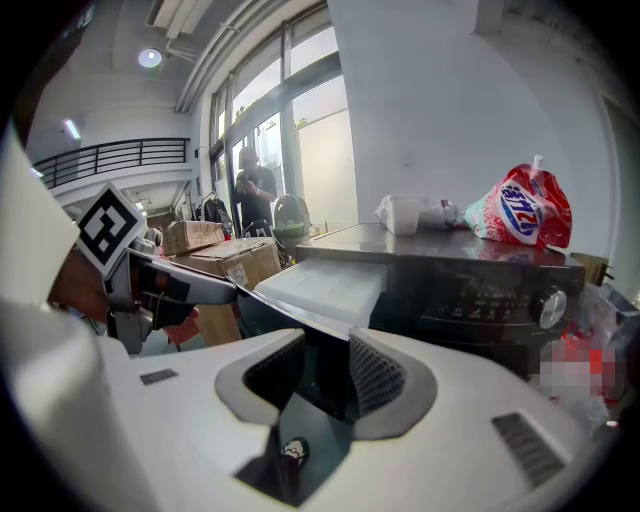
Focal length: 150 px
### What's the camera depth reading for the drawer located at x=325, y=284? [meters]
0.175 m

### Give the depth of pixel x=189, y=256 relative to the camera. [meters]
0.522 m

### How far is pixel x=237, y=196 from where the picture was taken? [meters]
1.340 m

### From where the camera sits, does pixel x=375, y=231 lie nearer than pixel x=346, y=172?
yes

